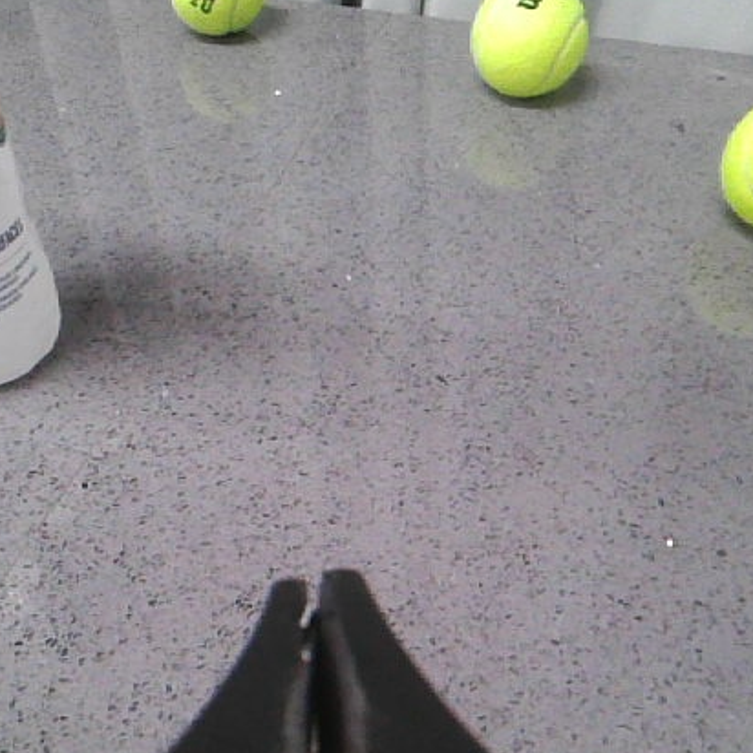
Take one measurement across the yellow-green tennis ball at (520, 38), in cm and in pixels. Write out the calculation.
True size ≈ 6.5 cm
Edge pixels: (472, 38), (587, 38)
Size in the image = 587 − 472 = 115 px
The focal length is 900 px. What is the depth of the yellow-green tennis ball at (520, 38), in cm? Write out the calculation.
Distance = focal length × true size ÷ size in the image = 900 × 6.5 ÷ 115 = 50.9 cm
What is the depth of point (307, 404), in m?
0.372
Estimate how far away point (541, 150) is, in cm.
51.0
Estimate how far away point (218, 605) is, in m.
0.306
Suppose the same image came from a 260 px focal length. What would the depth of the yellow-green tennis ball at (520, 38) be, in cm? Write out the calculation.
Distance = focal length × true size ÷ size in the image = 260 × 6.5 ÷ 115 = 14.7 cm
